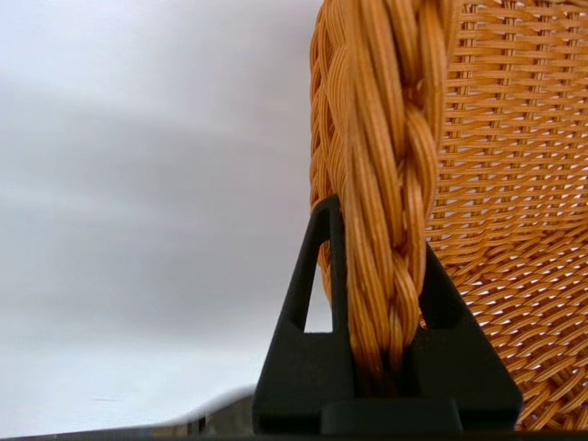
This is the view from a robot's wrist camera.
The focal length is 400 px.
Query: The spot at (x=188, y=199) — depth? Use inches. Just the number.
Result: 8.9
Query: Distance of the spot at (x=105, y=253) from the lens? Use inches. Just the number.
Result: 8.6
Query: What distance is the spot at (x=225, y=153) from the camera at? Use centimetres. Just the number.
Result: 22.6
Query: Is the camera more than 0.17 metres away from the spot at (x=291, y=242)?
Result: Yes
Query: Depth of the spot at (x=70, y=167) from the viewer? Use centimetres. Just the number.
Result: 20.0
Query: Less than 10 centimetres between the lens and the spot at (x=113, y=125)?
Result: No
